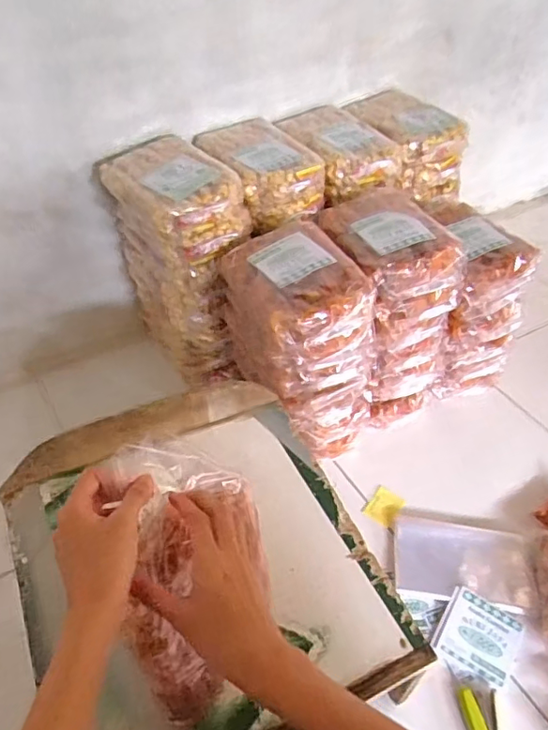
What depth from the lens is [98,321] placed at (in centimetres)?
108.9

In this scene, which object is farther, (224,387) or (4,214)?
(4,214)

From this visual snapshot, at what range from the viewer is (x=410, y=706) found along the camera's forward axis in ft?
2.340

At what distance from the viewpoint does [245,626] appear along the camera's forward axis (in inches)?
14.96

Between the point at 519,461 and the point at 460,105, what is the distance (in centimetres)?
85.7

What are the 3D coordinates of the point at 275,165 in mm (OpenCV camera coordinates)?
(2, -319, 897)

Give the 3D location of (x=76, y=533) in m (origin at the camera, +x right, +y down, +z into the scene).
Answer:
(-0.136, 0.116, 0.384)

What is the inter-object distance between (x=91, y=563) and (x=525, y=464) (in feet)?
2.998

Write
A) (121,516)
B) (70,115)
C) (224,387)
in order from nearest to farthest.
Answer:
1. (121,516)
2. (224,387)
3. (70,115)

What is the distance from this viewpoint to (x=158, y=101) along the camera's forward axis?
38.51 inches

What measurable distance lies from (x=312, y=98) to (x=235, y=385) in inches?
27.28

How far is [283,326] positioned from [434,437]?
0.617 meters

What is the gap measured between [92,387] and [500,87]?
3.982 feet

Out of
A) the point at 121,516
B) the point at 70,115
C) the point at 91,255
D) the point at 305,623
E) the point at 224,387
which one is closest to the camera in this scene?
the point at 121,516

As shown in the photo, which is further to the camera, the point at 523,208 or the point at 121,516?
the point at 523,208

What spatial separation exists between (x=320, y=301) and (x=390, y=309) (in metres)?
0.160

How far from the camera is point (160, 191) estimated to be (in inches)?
32.21

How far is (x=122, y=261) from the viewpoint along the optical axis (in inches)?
42.92

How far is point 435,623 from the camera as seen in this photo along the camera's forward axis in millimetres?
799

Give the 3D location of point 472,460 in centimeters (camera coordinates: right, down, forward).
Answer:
(41.6, 20.0, 117.3)

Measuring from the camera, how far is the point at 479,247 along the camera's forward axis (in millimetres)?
924

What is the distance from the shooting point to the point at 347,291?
29.64 inches

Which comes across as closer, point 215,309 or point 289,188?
point 289,188
